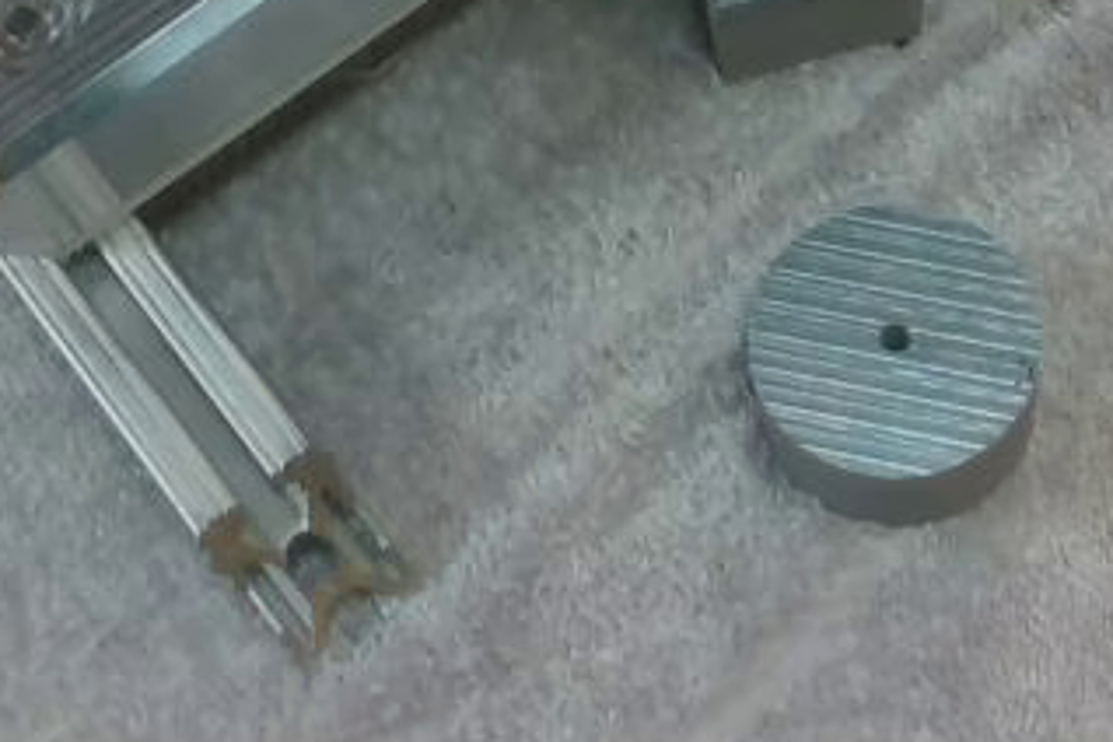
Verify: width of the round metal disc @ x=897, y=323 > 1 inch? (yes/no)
Yes
